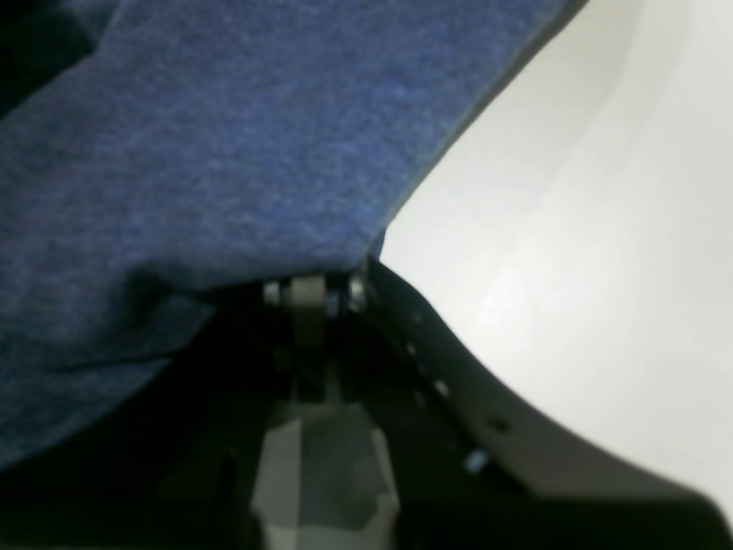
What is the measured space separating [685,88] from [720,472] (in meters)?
0.101

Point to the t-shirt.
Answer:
(167, 153)

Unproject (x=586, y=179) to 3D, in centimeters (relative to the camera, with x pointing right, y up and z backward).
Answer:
(5.9, 2.6, -11.5)

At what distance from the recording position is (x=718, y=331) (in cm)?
11.0

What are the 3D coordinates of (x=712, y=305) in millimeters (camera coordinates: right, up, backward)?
(89, -8, -111)

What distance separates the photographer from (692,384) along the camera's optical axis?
11.0cm

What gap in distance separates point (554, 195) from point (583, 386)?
0.168ft

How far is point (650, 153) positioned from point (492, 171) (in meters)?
0.041

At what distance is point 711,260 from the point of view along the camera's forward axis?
0.112m

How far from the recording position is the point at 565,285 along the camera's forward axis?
114 mm

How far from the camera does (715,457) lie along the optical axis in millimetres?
109

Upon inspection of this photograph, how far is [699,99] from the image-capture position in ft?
0.377

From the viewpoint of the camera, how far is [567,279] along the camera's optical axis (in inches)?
4.47

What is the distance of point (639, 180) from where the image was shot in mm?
114

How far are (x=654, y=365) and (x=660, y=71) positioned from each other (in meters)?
0.079
